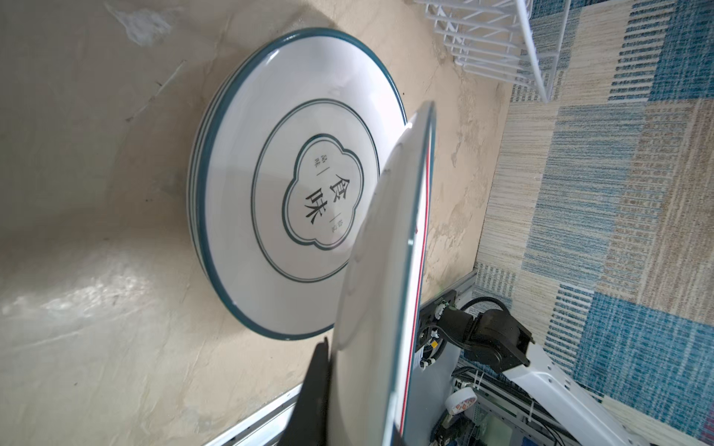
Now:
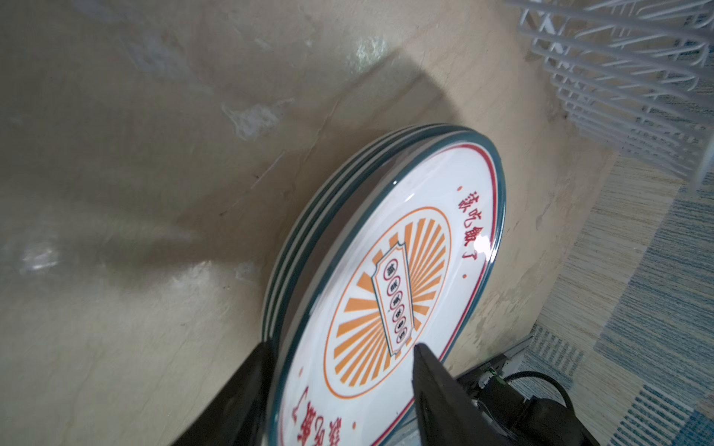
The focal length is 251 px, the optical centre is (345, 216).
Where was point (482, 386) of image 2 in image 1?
[438, 317]
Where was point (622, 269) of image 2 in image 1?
[529, 196]
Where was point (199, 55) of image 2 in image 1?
out of view
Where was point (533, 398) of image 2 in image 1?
[480, 314]
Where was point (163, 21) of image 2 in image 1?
out of view
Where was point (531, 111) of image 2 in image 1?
[421, 52]
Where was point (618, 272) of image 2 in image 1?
[527, 200]
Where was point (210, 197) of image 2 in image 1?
[112, 101]
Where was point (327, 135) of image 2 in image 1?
[226, 50]
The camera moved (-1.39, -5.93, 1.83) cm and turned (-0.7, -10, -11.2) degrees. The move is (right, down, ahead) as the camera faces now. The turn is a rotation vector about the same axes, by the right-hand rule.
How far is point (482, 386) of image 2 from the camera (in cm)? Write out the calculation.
In image 1: (438, 317)
Lens distortion: small, but non-square pixels can throw off triangulation
Depth ≈ 43.2 cm
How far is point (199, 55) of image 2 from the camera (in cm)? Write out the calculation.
In image 1: out of view, so can't triangulate
Depth ≈ 9.0 cm
